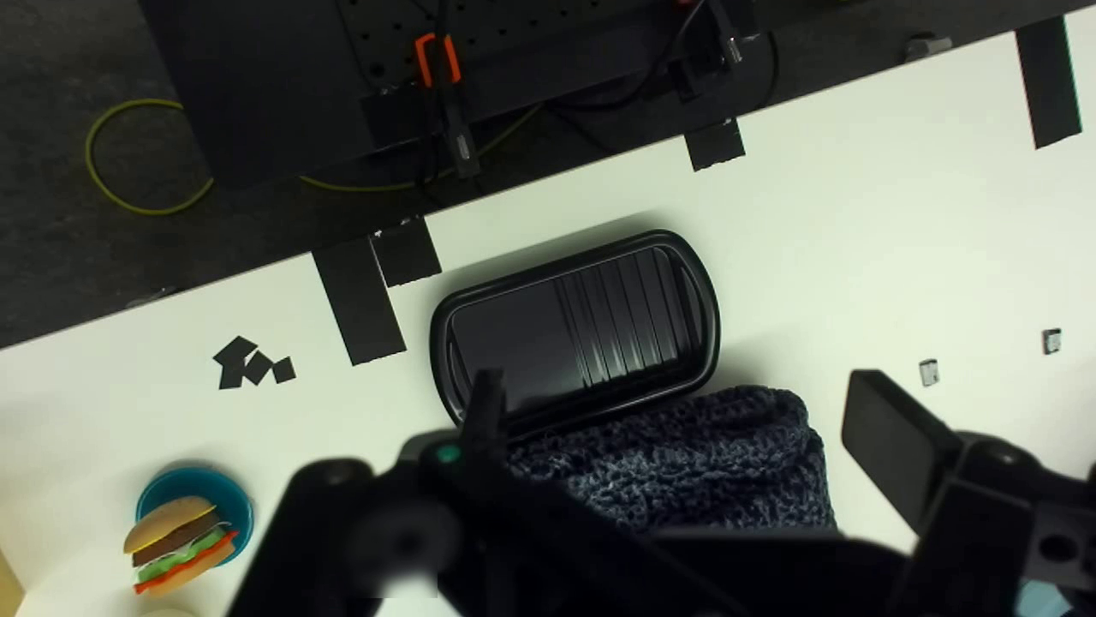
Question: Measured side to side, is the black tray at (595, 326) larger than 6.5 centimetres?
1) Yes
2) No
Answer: 1) Yes

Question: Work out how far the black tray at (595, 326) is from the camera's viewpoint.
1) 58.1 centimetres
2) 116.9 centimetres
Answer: 1) 58.1 centimetres

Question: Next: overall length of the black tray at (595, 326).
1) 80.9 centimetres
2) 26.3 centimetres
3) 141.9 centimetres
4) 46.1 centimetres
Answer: 2) 26.3 centimetres

